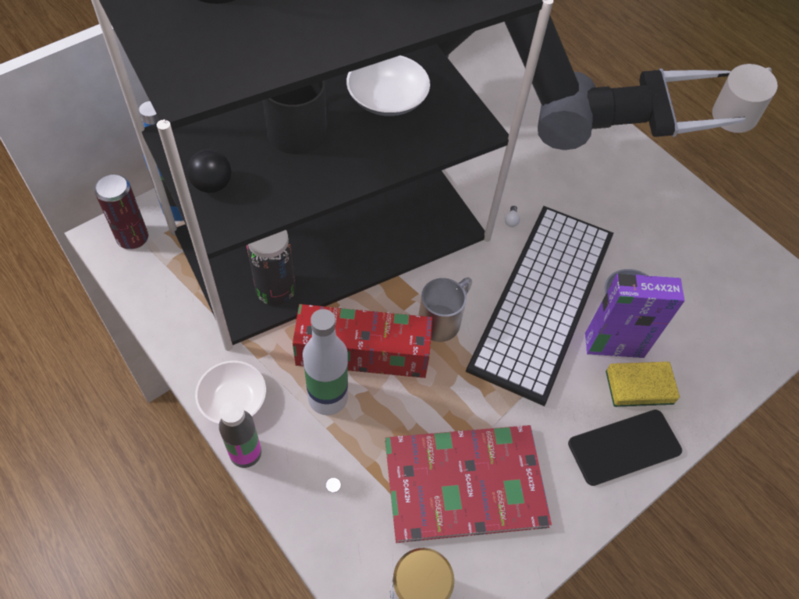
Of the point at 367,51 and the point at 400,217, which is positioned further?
the point at 400,217

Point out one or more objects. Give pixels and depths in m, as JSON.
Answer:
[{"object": "bulb", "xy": [512, 217], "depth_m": 1.311}, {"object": "jar", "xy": [272, 268], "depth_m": 1.116}]

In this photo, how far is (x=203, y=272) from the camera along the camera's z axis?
0.990m

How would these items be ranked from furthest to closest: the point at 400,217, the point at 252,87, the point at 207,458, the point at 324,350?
the point at 207,458 → the point at 400,217 → the point at 324,350 → the point at 252,87

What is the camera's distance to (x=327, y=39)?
0.850 metres

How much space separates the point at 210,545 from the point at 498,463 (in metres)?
0.986

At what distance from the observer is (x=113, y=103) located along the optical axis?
123.4 centimetres

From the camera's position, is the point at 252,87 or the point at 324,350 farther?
the point at 324,350

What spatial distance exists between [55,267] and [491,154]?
1394mm

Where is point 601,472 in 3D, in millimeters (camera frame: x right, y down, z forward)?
(291, 248, 1097)

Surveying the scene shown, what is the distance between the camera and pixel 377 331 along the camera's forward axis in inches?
44.21

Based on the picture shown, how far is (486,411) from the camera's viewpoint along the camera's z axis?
3.756ft

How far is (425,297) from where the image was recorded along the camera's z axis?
1191 mm

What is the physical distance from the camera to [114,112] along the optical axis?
1248 mm

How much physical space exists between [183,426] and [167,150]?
50.72 inches

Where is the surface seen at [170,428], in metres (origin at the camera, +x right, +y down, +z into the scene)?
(-0.584, 0.329, 1.945)

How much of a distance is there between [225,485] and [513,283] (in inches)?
39.48

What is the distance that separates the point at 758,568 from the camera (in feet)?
6.035
